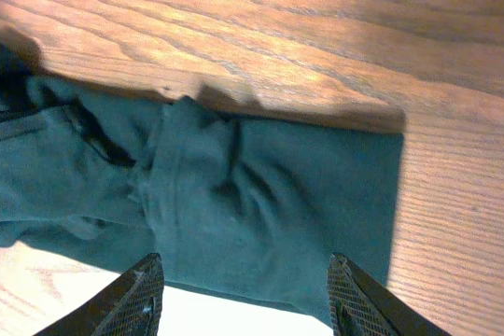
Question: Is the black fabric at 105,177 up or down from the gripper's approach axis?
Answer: down

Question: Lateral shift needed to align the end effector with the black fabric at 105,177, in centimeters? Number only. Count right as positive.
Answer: -11.6

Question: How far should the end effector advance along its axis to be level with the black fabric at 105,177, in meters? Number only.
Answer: 0.151

